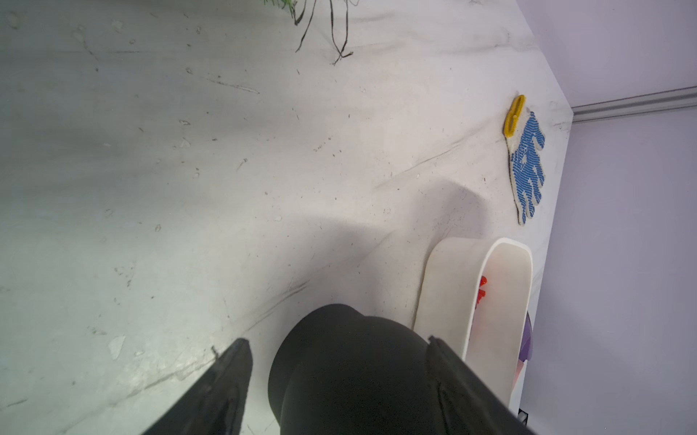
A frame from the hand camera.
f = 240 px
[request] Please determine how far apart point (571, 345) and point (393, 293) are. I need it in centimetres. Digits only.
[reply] 61.8
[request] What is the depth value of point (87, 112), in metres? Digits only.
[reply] 0.114
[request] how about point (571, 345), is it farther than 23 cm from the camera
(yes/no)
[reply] yes
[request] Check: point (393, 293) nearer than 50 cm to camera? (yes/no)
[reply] yes
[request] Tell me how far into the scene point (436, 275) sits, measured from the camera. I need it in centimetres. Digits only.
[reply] 26.7
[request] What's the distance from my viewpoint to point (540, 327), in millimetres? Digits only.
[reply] 623
